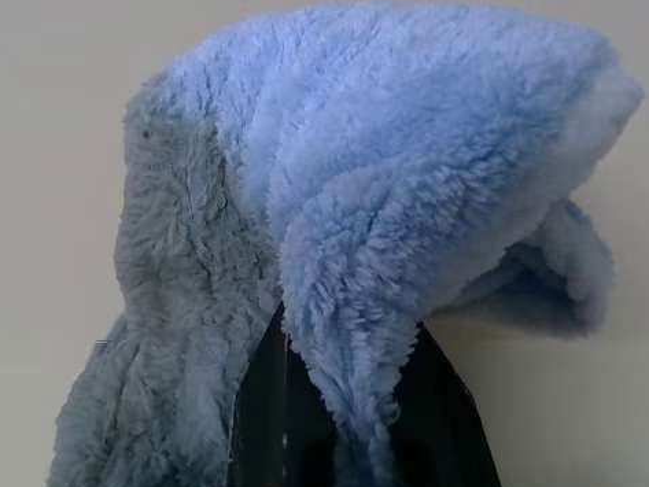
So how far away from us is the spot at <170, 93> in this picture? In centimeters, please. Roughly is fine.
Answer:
~11 centimeters
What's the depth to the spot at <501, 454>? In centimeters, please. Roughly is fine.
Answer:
~14 centimeters
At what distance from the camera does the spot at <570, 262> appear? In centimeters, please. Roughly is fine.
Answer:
~10 centimeters
